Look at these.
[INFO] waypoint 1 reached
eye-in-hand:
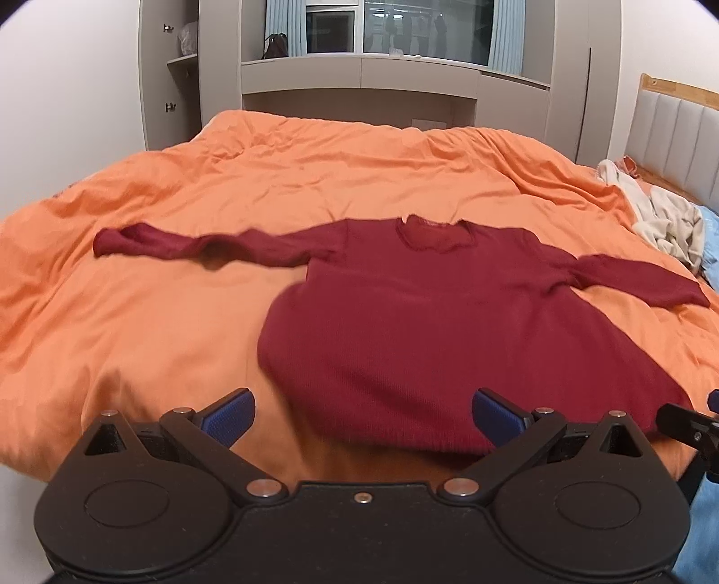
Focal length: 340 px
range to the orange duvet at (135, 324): 0.265m.
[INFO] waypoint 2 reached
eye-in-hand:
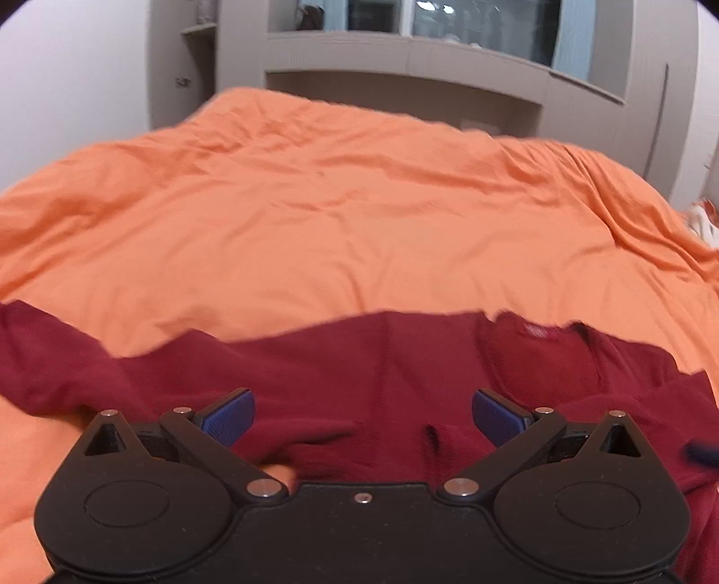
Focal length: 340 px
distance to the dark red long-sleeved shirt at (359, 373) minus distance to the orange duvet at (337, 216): -0.246m.
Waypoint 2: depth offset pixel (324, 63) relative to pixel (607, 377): 1.000m.
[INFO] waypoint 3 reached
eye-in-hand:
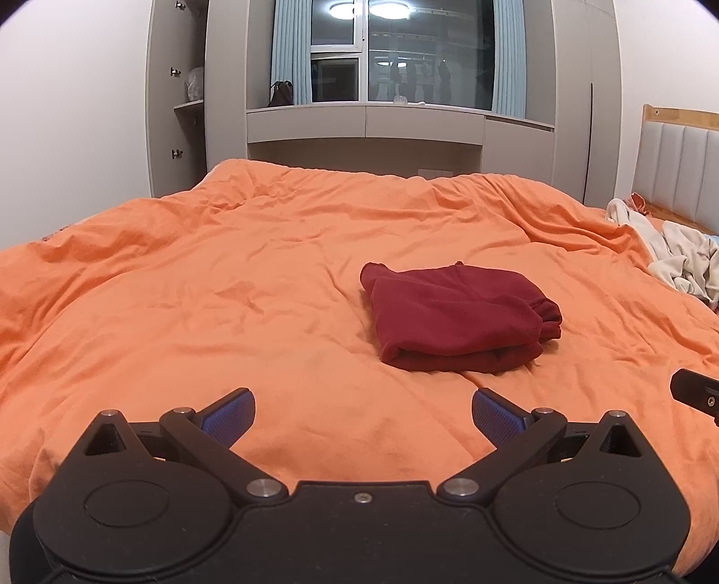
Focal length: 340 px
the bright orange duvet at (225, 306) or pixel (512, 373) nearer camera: Pixel (512, 373).
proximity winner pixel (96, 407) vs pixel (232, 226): Pixel (96, 407).
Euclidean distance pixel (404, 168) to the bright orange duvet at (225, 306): 1.923m.
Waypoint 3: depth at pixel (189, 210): 0.859m.
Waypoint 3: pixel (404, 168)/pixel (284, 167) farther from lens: Pixel (404, 168).
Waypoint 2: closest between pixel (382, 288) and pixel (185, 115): Pixel (382, 288).
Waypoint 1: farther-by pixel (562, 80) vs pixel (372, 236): 0.873m.
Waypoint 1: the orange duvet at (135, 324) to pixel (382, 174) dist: 0.798m.
